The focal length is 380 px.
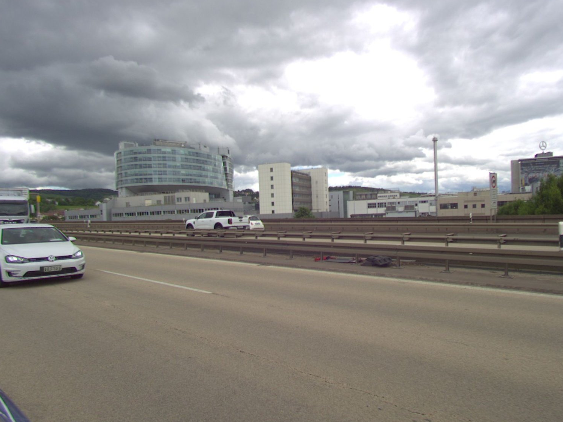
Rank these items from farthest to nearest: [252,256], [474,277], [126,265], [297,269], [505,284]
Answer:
1. [252,256]
2. [126,265]
3. [297,269]
4. [474,277]
5. [505,284]

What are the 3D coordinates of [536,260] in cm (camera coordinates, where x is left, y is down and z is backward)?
(-520, 98, -742)

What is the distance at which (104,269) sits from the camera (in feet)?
38.5

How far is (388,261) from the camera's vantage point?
1014 cm

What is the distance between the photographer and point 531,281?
756cm

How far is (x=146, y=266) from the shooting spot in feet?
40.8

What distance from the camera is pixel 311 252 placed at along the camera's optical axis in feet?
42.7

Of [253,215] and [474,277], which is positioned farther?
[253,215]

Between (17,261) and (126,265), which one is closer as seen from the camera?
(17,261)

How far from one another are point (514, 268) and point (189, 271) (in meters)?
8.38

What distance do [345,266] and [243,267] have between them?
10.0ft

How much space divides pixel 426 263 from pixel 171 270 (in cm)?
720

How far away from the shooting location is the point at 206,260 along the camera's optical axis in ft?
45.1

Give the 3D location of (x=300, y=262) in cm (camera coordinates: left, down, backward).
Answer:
(-60, 158, -1170)

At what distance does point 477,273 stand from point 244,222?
16151 mm

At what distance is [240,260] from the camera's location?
1318cm

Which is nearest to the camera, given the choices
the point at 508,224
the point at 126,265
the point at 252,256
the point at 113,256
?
the point at 126,265

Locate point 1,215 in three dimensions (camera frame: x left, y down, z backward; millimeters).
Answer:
(20559, 344, -28951)

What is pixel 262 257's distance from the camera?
13.4m

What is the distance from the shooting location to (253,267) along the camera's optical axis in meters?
11.3

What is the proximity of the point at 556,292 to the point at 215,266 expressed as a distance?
8.96 metres

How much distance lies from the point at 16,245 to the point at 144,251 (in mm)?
8028

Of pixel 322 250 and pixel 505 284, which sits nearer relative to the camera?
pixel 505 284
